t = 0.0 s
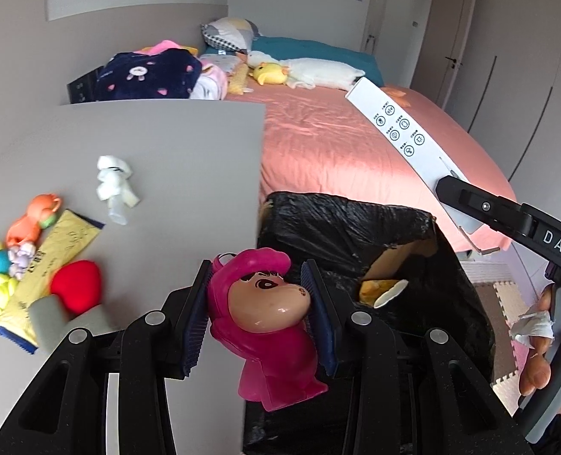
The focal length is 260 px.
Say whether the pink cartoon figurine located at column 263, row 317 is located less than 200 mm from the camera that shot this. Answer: Yes.
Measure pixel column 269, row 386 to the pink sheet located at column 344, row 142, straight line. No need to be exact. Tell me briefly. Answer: They're about 1039 mm apart.
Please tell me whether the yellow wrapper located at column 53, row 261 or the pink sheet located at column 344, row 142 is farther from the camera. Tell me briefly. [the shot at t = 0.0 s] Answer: I think the pink sheet.
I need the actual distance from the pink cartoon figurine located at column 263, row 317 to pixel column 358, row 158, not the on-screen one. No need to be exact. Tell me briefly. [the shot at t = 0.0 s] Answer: About 952 mm apart.
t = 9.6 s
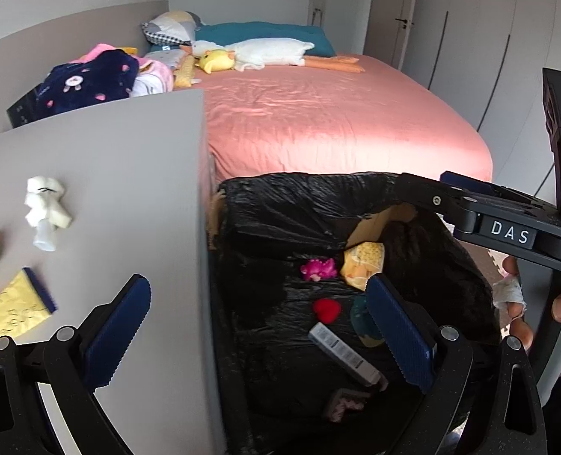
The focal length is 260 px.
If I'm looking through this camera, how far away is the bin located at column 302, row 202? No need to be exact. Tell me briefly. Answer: Close to 406 mm.
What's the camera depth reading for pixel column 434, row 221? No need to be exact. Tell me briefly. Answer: Close to 347 mm.
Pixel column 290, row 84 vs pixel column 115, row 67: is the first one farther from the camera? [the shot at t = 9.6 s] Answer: Yes.
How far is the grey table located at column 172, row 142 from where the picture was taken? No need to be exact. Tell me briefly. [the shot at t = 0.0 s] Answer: 329 mm from the camera.
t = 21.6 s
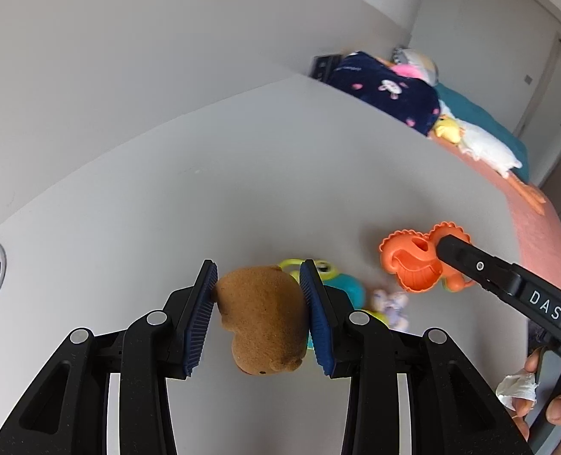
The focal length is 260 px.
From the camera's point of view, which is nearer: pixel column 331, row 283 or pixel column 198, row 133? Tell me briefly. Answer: It looks like pixel column 331, row 283 is nearer.
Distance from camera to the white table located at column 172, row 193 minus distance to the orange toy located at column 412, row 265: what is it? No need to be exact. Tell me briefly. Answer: 31 mm behind.
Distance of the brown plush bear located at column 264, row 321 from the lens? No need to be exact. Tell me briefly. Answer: I'd say 90 mm.
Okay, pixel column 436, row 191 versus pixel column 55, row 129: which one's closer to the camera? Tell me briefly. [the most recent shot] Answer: Should be pixel column 55, row 129.
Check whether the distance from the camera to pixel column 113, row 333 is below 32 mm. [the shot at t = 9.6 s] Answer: No.
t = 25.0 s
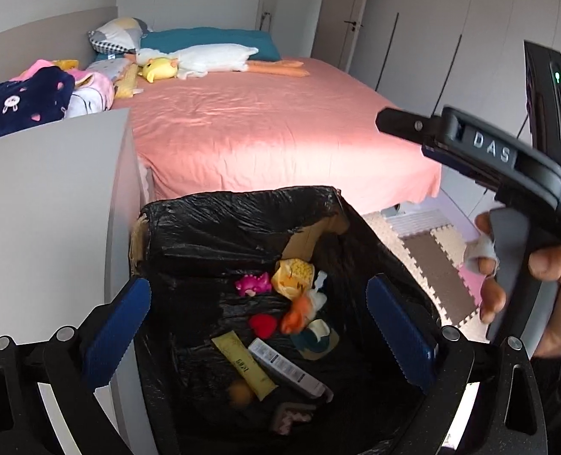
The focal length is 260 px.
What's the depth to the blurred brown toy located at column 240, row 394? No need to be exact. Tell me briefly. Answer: The depth is 366 mm.
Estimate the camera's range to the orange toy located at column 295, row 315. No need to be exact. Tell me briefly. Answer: About 443 mm from the camera.
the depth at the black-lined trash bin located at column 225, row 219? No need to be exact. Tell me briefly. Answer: 391 mm or so.
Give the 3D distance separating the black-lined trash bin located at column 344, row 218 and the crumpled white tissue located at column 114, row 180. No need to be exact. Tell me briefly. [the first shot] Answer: roughly 349 mm
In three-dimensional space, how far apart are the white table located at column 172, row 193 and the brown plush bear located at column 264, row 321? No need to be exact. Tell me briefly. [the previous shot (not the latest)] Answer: approx 151 mm
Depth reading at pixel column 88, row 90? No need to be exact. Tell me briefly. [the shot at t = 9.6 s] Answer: Roughly 412 mm from the viewpoint.
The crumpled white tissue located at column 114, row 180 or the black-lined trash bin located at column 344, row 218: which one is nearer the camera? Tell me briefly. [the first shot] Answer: The crumpled white tissue is closer.
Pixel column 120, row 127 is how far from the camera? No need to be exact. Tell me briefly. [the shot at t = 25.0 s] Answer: That's 311 mm.
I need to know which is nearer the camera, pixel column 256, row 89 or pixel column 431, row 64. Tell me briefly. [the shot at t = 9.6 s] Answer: Should be pixel column 256, row 89.
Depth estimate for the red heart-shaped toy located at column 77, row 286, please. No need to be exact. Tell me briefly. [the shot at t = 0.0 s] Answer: Looks like 149 mm.
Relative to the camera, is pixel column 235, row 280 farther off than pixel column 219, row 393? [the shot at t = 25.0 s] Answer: Yes.
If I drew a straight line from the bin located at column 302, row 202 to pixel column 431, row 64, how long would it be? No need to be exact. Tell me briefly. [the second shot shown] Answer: Estimated: 2562 mm.
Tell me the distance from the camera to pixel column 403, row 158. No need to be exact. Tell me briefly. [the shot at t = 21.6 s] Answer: The camera is 339 mm from pixel column 403, row 158.
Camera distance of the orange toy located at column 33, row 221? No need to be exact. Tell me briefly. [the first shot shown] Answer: 174 mm, roughly.
